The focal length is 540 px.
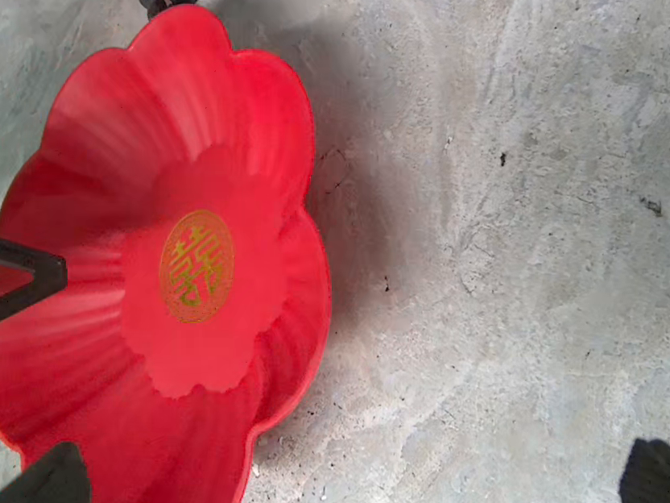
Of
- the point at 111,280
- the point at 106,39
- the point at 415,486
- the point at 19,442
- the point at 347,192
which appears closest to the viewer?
the point at 415,486

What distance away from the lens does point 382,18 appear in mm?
272

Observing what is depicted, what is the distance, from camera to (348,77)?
0.280 m

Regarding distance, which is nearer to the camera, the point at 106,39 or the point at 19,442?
the point at 19,442

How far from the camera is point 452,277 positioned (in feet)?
0.790

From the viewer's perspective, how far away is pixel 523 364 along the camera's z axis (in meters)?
0.223

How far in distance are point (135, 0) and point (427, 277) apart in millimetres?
303

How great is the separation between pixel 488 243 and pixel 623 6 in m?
0.108

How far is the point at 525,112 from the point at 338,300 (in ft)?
0.392

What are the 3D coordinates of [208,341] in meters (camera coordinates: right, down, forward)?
(-0.068, 0.043, 0.308)

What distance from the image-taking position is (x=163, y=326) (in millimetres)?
327

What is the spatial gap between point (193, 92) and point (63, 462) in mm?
249

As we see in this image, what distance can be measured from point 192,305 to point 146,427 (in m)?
0.062

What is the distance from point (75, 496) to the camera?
10.2 cm

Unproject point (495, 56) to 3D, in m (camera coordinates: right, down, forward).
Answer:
(0.074, -0.084, 0.238)

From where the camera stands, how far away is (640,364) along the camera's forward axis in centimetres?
20.2

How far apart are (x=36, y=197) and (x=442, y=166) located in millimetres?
258

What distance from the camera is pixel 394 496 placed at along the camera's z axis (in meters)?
0.247

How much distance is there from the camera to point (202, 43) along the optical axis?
0.285m

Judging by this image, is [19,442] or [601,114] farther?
[19,442]

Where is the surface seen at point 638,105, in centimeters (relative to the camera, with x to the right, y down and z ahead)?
(12.0, -5.4, 20.7)

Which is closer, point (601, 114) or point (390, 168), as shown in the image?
point (601, 114)

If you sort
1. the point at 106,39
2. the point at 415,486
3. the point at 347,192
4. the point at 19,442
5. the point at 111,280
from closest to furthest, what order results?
the point at 415,486, the point at 347,192, the point at 19,442, the point at 111,280, the point at 106,39
